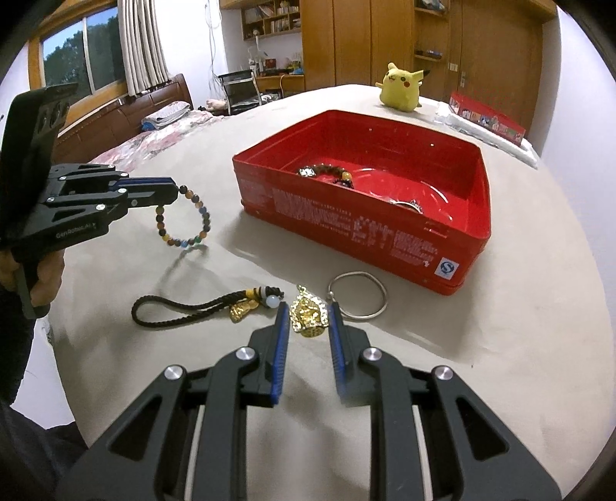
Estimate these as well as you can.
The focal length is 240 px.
Input: What is the true 3D distance from the surface at 350,149 to the surface at 339,252 (cm)? No need to be exact. Number only.
Output: 23
Input: What is the true 3D distance from the surface at 376,161 to the surface at 204,167 (cm)? No need to be exact. Number only.
Output: 29
Input: What is the true 3D distance from the surface at 363,54 to the surface at 309,80 (cm)? No need to be exact. Number only.
Output: 67
Input: Can you tell how far the surface at 309,80 is from the camera (cm)? No need to be exact. Number only.
Output: 199
Input: Checking: how far is the surface at 376,161 from my camera right now (cm)? No need to be exact. Number only.
Output: 34
Input: Compute the depth of the surface at 363,54 in camera coordinates. (Unit: cm) No need to be exact. Number only.
Output: 152
